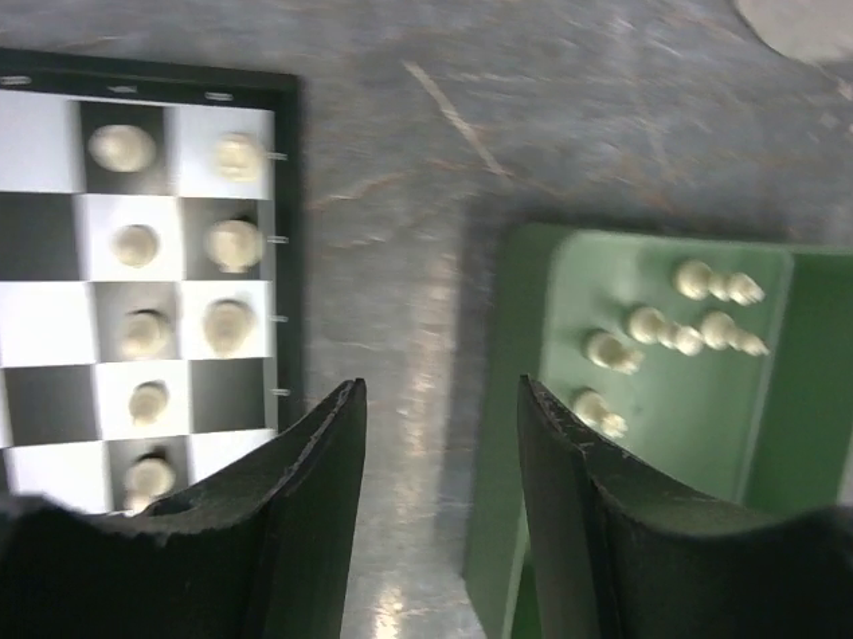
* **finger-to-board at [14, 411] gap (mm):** 173
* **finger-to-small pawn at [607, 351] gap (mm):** 160
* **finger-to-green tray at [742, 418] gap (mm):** 267
